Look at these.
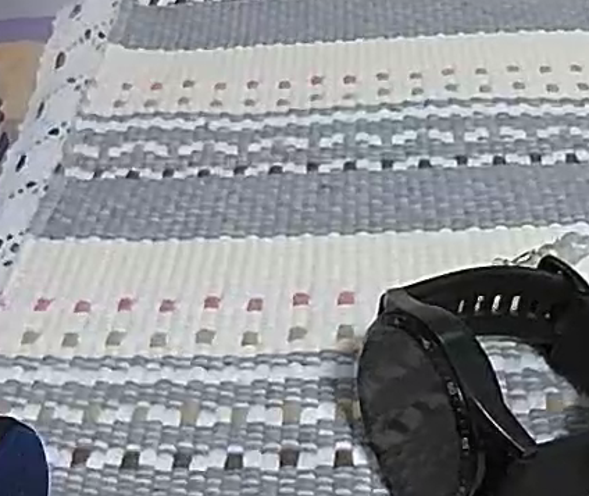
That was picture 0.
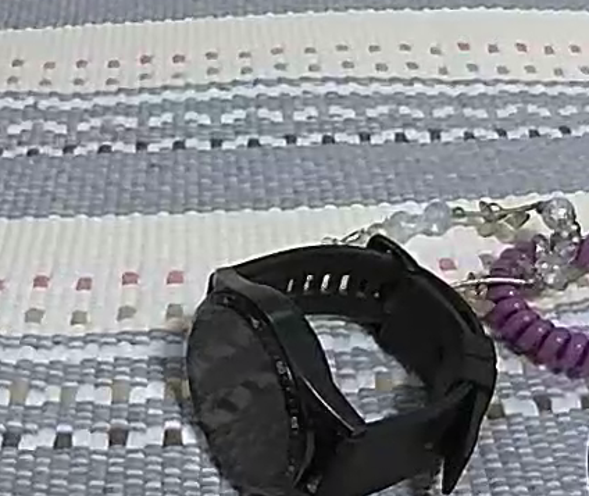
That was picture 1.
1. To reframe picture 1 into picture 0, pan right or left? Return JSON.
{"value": "left"}
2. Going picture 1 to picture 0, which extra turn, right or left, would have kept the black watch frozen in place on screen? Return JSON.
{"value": "right"}
